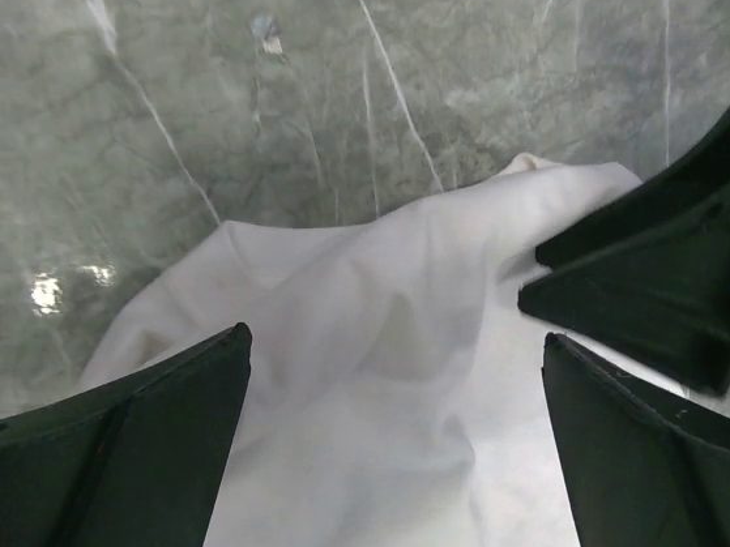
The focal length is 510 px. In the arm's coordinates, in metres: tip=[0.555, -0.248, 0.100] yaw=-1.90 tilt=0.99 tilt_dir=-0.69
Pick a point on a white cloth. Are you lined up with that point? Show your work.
White cloth: at (393, 466)
Going straight down, the gripper lands at: (316, 324)
Gap right in the picture ≈ 0.037 m
Gap up in the picture ≈ -0.066 m
Picture right, in the arm's axes = (cos(yaw), sin(yaw)) = (cos(-1.90), sin(-1.90)) = (-0.323, -0.946)
Picture up, in the arm's axes = (-sin(yaw), cos(yaw)) = (0.946, -0.323)
Move = gap right × picture right + gap up × picture up = 0.037 × (-0.323, -0.946) + (-0.066) × (0.946, -0.323) = (-0.074, -0.014) m
Goal = tip + move = (0.555, -0.248) + (-0.074, -0.014) = (0.481, -0.262) m
Length of the move = √((-0.074)² + (-0.014)²) = 0.075 m
Lined up (within 0.02 m)? 0.075 ≥ 0.02, so no
